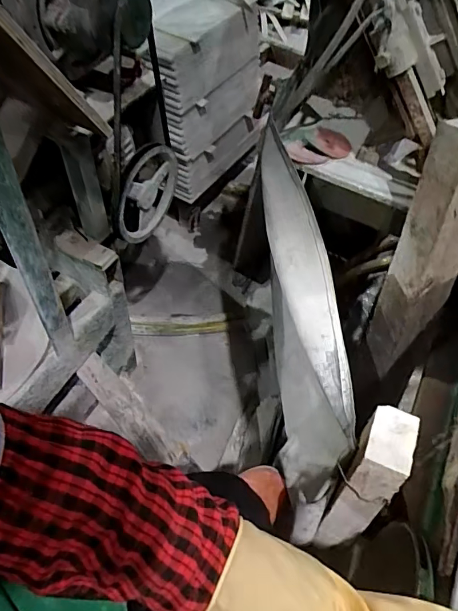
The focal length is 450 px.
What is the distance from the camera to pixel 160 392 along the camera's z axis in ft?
4.175

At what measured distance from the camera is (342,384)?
60.4 centimetres

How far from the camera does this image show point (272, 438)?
1055mm

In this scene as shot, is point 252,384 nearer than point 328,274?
No

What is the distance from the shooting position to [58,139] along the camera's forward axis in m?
0.700

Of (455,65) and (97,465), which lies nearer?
(97,465)

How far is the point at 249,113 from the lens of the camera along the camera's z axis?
1.400 metres

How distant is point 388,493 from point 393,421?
0.079m

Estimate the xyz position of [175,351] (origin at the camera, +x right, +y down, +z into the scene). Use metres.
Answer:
(-0.156, 0.135, 1.325)

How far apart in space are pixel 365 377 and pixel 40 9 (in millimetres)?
951

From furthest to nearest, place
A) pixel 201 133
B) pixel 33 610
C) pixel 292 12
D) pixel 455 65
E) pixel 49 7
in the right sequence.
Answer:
1. pixel 292 12
2. pixel 201 133
3. pixel 455 65
4. pixel 49 7
5. pixel 33 610

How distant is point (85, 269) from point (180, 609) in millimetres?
713

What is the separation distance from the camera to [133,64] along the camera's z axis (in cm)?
77.8

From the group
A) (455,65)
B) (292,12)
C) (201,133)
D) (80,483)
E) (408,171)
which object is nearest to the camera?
(80,483)

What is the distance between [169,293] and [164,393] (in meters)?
0.311

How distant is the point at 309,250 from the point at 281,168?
17.8 centimetres

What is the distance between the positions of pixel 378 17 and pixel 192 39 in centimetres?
54.6

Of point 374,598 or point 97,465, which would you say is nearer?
point 97,465

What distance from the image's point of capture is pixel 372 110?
0.918 m

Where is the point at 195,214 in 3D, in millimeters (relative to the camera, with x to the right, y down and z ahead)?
(-114, -310, 1538)

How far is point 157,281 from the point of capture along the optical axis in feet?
4.657

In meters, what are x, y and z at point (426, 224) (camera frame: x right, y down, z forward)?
(0.308, -0.126, 0.705)

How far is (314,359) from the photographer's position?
25.26 inches
